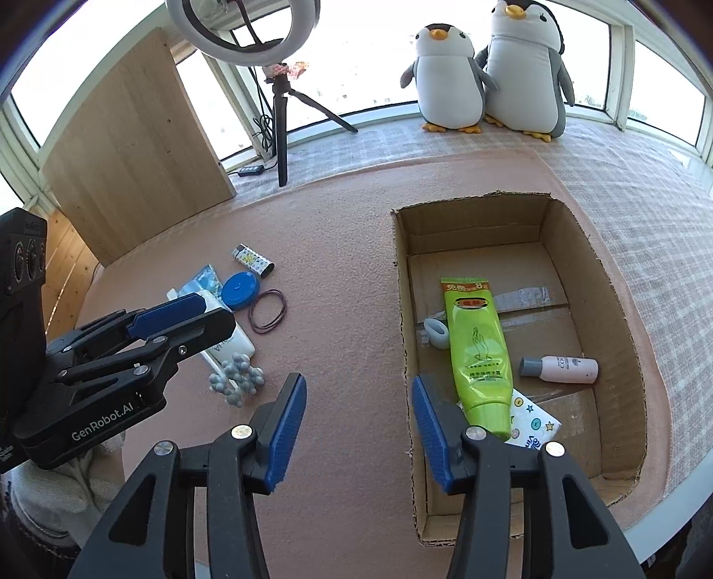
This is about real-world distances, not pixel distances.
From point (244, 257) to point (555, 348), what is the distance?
0.366m

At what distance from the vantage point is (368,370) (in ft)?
0.770

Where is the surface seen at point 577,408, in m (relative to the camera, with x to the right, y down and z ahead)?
(0.179, 0.081, 0.161)

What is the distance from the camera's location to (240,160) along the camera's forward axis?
0.515 metres

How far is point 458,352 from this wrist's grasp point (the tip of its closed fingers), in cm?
8.9

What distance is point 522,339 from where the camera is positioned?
206 mm

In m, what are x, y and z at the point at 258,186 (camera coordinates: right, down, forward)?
(-0.184, -0.226, 0.449)

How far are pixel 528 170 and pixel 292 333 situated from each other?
390 mm

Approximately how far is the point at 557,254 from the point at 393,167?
26.3 centimetres

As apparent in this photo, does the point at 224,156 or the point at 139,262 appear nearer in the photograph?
the point at 139,262

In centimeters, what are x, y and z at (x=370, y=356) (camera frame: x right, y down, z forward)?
(1.1, 4.2, 24.1)

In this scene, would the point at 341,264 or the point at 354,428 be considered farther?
the point at 341,264

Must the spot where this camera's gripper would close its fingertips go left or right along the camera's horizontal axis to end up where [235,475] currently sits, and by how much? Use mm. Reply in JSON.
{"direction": "left", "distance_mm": 33}

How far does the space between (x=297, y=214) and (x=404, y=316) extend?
253 mm

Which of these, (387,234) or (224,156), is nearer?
(387,234)

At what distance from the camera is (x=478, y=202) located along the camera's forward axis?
219mm

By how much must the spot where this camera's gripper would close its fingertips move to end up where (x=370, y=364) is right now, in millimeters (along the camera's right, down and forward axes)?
(10, 12, 108)

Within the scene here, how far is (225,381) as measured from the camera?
21.6cm

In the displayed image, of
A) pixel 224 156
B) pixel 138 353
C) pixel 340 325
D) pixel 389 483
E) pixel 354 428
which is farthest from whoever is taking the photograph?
pixel 224 156

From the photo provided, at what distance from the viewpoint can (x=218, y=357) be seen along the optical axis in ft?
0.856

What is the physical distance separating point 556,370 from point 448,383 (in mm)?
91

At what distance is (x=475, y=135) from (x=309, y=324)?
1.395 ft

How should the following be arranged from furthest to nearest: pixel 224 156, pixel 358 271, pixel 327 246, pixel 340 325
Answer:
pixel 224 156, pixel 327 246, pixel 358 271, pixel 340 325

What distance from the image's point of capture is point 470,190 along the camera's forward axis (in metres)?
0.310

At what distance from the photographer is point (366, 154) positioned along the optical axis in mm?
412

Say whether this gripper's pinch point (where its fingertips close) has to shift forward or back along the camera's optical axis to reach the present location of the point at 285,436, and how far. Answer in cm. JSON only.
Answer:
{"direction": "back", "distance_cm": 4.8}

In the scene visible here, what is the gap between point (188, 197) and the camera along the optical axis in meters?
0.445
